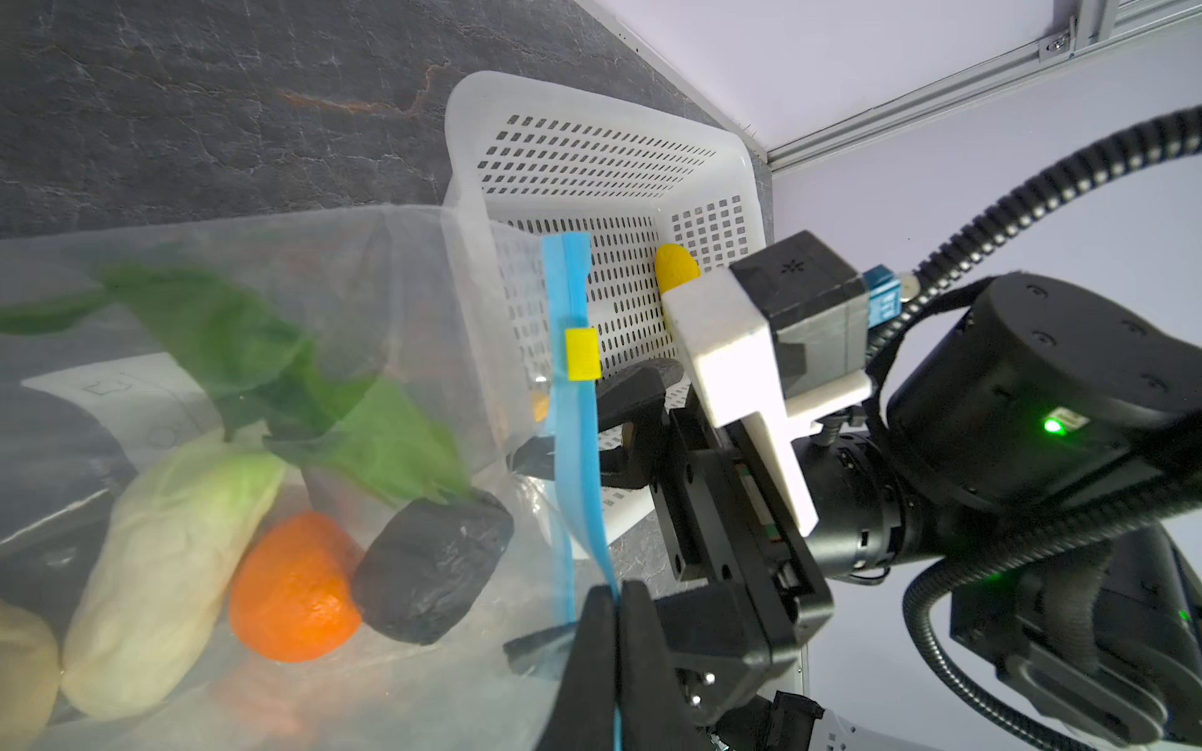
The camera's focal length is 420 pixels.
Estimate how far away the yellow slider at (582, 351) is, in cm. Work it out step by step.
Actual size ≈ 1.1 cm
Endpoints: (581, 329), (585, 380)
Size in pixels = √((585 - 581)² + (380 - 329)²) = 51 px
Distance = focal length × actual size / size in pixels = 420 × 1.1 / 51 = 9.1 cm
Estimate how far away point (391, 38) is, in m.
0.29
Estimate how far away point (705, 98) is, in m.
0.60
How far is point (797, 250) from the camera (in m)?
0.11
